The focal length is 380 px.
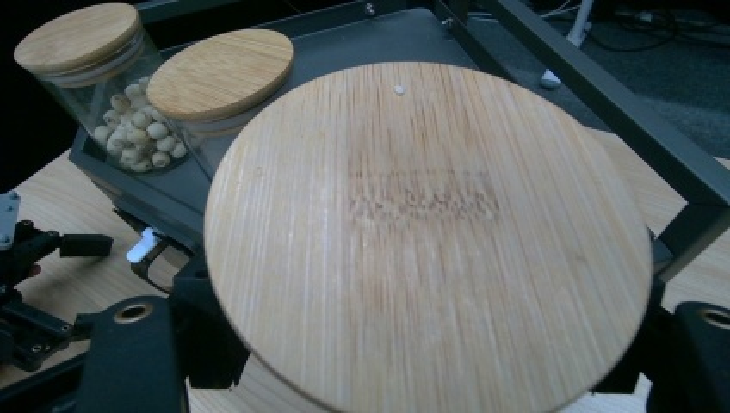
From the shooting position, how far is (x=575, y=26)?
1.503 m

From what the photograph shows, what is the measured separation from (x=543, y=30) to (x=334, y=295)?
0.214 m

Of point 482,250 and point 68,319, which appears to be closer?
point 482,250

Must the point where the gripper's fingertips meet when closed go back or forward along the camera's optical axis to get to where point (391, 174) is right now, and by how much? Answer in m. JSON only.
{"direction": "back", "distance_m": 0.036}

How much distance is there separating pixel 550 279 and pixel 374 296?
30mm

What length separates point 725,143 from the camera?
115.0cm

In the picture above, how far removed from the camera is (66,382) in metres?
0.066

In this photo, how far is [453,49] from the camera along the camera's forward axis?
0.306 metres

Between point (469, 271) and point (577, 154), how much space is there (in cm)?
3.9

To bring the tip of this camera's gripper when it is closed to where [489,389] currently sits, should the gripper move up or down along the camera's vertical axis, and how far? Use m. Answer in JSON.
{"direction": "down", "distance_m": 0.020}

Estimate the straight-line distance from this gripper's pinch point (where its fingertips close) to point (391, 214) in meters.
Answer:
0.042

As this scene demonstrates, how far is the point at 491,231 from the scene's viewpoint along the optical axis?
0.225ft

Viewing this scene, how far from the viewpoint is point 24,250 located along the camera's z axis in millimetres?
309

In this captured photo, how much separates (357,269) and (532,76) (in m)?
1.691

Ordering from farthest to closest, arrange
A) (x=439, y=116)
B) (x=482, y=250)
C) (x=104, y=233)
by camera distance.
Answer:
1. (x=104, y=233)
2. (x=439, y=116)
3. (x=482, y=250)

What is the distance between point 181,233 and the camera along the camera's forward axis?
22.4cm

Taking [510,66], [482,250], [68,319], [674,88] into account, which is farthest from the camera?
[510,66]

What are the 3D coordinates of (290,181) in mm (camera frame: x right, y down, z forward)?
(-15, -5, 76)

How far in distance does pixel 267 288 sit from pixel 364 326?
0.057 ft

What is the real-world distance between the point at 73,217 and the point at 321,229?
1.533 ft

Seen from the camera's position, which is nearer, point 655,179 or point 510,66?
point 655,179

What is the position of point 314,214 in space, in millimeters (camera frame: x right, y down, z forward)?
(-9, 2, 71)

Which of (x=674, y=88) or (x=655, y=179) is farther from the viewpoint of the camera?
(x=674, y=88)

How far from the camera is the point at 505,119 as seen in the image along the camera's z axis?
86 mm

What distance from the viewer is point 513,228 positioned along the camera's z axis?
0.069 metres

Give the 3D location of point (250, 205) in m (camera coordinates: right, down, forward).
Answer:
(-0.022, 0.000, 0.073)

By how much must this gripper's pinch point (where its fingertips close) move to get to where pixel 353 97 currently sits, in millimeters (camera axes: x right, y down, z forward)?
(-11, -33, -22)
